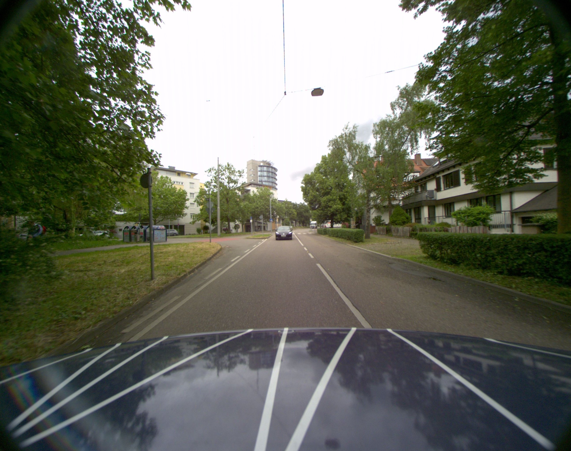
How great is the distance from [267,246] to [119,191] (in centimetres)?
1076

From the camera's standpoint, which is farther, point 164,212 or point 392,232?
point 164,212

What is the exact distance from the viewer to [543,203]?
12769mm

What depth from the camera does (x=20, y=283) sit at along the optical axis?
3388 mm

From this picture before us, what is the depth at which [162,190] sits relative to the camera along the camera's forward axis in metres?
39.0

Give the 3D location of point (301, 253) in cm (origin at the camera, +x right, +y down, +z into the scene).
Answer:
(87, 153, 1186)

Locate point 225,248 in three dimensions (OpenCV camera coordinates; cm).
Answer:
(-482, 160, 1566)

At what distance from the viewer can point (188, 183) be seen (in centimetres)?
5206

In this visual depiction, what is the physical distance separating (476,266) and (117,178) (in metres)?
10.8

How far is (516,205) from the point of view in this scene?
45.0 feet

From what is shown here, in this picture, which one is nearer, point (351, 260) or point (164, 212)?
point (351, 260)

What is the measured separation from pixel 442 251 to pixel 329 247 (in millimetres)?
8184

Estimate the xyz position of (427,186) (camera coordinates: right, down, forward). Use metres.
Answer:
(15.95, -4.68, 22.68)

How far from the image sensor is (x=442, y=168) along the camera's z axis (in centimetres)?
2107

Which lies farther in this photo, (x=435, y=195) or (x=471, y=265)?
(x=435, y=195)

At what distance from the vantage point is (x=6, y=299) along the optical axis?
10.7ft

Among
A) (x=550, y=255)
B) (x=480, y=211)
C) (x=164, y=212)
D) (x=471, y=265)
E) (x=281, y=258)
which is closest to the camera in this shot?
(x=550, y=255)

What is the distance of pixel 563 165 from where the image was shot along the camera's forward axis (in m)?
4.47

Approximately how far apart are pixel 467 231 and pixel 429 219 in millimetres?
6740

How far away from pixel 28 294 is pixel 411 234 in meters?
20.5

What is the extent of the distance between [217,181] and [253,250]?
21.0 meters

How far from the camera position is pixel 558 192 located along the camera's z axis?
14.9ft

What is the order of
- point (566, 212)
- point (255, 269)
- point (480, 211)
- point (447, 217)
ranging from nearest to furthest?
point (566, 212) → point (255, 269) → point (480, 211) → point (447, 217)
